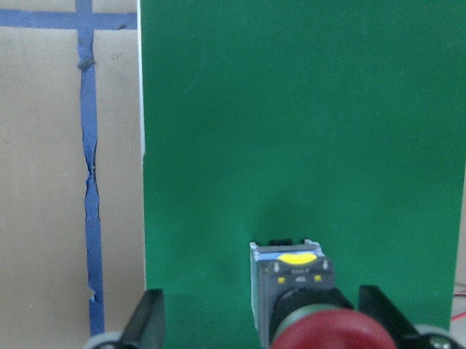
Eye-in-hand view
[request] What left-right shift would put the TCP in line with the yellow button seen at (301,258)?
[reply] Right 1.6 cm
